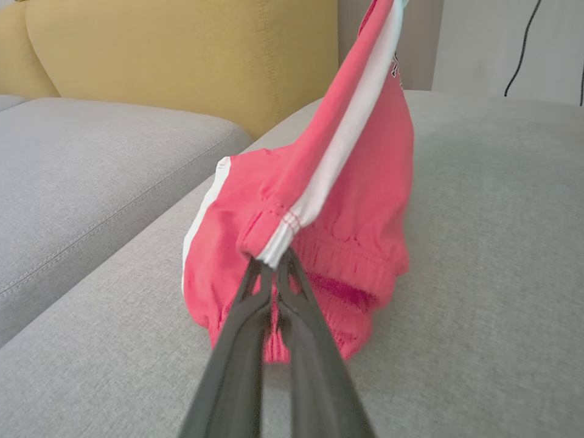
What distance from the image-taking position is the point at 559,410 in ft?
0.485

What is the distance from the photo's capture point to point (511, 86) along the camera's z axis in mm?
849

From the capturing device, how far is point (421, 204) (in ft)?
0.888

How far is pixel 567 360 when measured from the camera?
16.6 centimetres

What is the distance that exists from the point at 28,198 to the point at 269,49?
0.494m

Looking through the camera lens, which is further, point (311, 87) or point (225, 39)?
point (311, 87)

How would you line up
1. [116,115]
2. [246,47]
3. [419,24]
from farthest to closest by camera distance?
[419,24]
[116,115]
[246,47]

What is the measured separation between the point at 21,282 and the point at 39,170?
9.50 inches

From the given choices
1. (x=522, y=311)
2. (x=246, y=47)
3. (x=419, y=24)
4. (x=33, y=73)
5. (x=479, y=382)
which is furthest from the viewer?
(x=33, y=73)

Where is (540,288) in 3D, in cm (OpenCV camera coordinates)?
(16.5, 4.6, 20.1)

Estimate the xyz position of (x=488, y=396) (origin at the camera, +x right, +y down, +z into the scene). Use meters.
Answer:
(0.103, 0.093, 0.154)

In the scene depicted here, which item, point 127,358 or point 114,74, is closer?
point 127,358

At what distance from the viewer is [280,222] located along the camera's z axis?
9.6 cm

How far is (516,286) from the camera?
202 millimetres

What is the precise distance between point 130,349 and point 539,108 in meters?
0.551

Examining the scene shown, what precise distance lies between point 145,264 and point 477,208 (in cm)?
29.9

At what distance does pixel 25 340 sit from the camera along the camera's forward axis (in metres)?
0.226

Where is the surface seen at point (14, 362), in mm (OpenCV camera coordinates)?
(-218, 113, 208)

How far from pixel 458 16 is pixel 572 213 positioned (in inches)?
31.91

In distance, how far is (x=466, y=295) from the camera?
0.199 meters

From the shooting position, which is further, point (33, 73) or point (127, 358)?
point (33, 73)

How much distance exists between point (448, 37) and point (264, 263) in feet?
3.382

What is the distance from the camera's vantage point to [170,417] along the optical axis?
157 millimetres
